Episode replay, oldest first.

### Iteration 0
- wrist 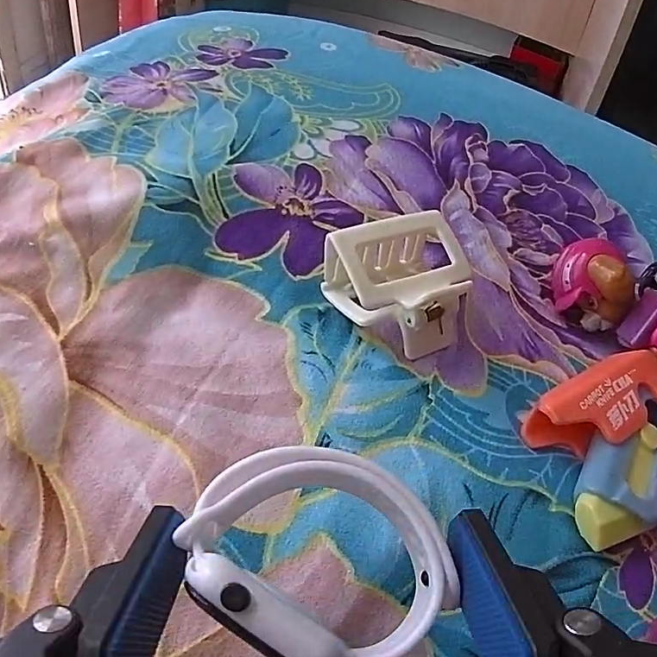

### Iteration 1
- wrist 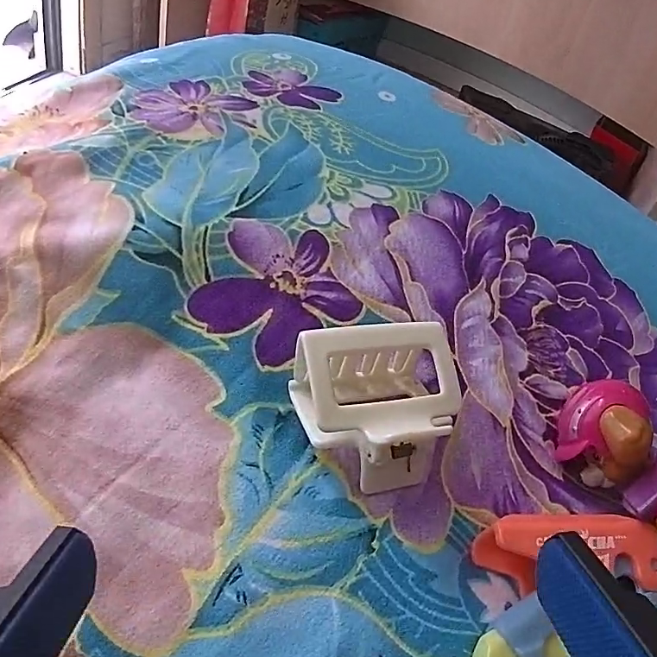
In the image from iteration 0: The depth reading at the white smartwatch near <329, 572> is 147 mm.
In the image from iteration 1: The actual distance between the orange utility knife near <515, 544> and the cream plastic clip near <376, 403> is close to 61 mm.
